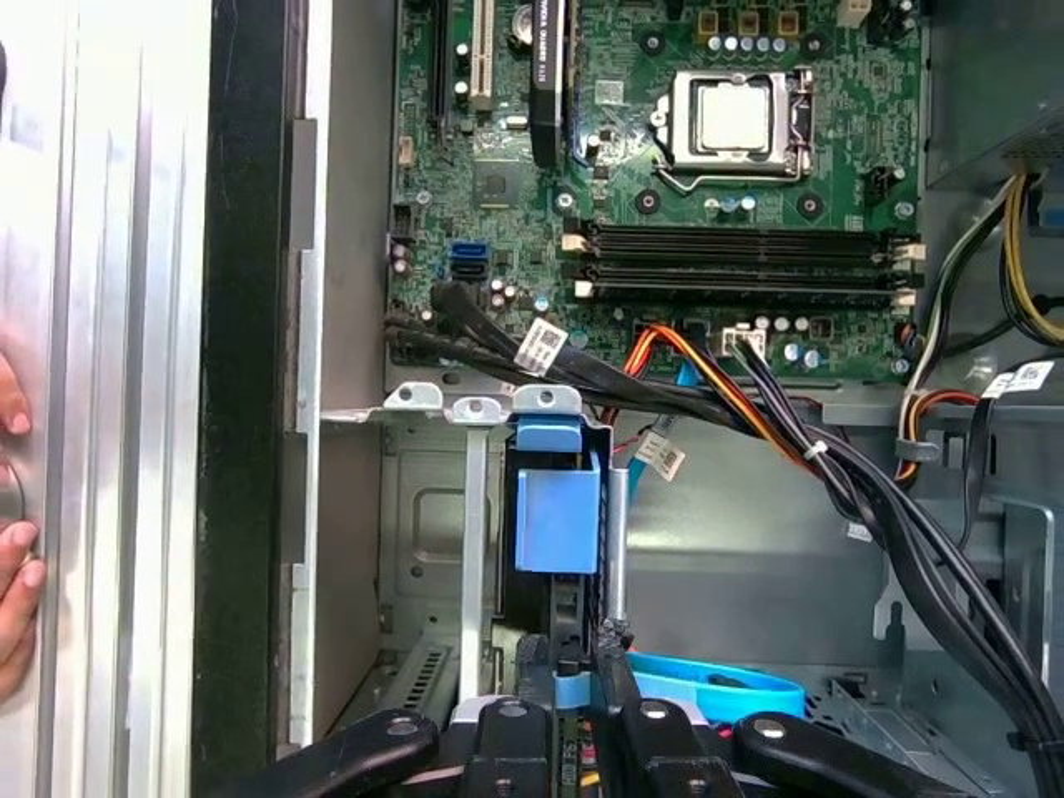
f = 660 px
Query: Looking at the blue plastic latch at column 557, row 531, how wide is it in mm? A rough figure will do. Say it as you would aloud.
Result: twenty-one millimetres
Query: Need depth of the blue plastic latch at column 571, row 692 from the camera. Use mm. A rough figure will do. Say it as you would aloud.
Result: one hundred fifty-six millimetres
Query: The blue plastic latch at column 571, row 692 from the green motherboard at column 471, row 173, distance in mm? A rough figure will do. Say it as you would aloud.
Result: two hundred thirty-six millimetres
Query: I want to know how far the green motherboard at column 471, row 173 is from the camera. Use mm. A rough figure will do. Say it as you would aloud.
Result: three hundred eight millimetres
